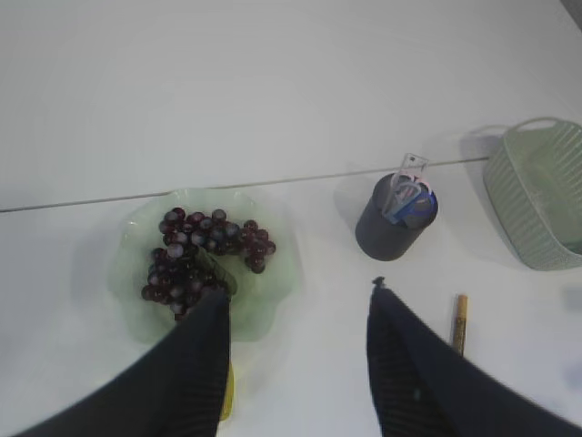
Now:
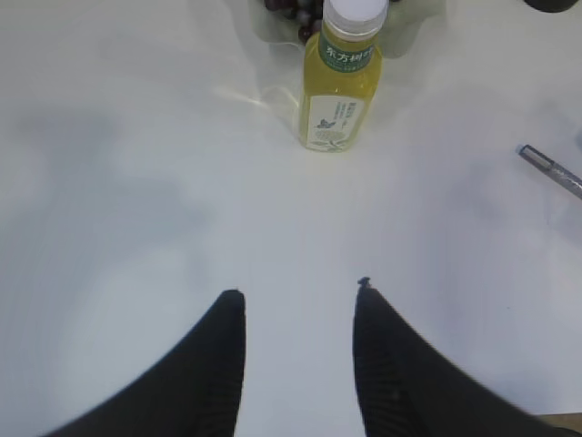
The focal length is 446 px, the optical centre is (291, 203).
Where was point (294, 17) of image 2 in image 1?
[169, 303]
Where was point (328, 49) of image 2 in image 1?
hidden
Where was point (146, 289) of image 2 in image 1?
out of view
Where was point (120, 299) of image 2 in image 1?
out of view
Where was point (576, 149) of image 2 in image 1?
hidden
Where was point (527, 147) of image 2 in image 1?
hidden
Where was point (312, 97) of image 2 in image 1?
hidden
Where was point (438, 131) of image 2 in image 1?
[309, 390]
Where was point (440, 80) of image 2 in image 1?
[305, 337]
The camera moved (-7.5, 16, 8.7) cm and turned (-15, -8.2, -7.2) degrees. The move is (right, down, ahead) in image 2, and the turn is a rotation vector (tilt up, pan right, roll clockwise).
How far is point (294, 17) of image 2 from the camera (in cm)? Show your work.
Match in image 1: (169, 303)
Lens distortion: small
With the camera's turn undone = (169, 303) rotated by (15, 8.2, 7.2) degrees = (234, 172)
Shift in y = 172 - 17 = 155 px
Pixels from centre = 172 - 203 = -31 px
Depth = (focal length * move down - pixels from centre * move ahead) / shift = (446 * 16 - (-31) * 8.7) / 155 = (7136 - (-269.7)) / 155 = 7405.7 / 155 = 47.8 cm
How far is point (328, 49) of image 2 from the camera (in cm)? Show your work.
Match in image 1: hidden, so can't triangulate
Estimated depth ~ 31.5 cm
